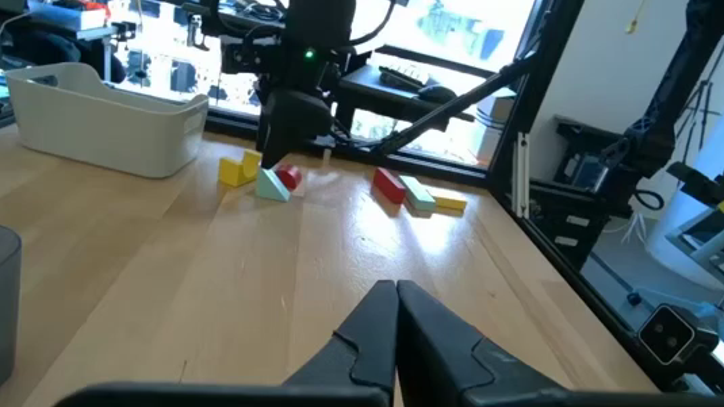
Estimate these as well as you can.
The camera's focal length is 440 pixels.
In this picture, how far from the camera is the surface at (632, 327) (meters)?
0.46 m
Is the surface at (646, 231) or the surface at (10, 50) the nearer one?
The surface at (10, 50)
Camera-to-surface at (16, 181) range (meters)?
0.44 m
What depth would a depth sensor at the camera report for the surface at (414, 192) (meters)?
0.66 m
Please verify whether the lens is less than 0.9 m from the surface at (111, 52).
Nope
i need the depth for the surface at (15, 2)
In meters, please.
1.68 m
